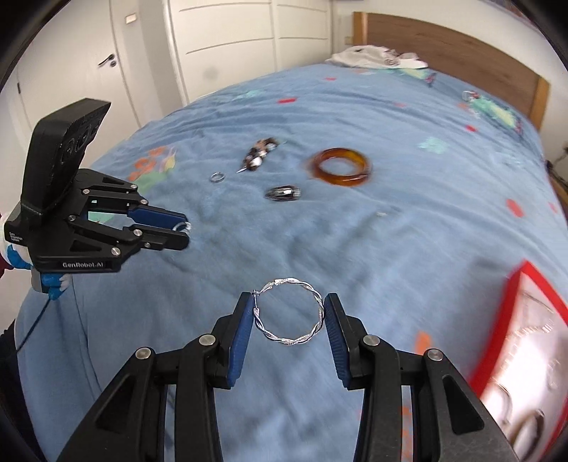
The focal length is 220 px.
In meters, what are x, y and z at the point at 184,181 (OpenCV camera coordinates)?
(-0.157, -0.093, 0.295)

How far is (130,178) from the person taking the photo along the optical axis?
0.35 metres

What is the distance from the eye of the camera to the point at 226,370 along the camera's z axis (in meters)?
0.07

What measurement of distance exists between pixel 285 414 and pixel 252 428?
0.093 ft

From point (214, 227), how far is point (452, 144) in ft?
1.62

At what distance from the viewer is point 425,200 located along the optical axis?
23.1 centimetres

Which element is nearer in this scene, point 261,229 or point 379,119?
point 261,229

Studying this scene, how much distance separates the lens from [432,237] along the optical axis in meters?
0.20

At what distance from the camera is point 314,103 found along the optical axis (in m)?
0.44

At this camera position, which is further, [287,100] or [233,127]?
[287,100]

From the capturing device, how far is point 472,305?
0.493ft

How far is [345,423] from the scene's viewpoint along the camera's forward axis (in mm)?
112

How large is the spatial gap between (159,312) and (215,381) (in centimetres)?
14.8

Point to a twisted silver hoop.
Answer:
(289, 313)

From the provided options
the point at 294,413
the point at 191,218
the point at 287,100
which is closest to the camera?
the point at 294,413

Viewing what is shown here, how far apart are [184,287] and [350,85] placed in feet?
2.57

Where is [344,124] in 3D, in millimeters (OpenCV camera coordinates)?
(103, -217, 354)

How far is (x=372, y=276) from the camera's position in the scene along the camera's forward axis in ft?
0.57
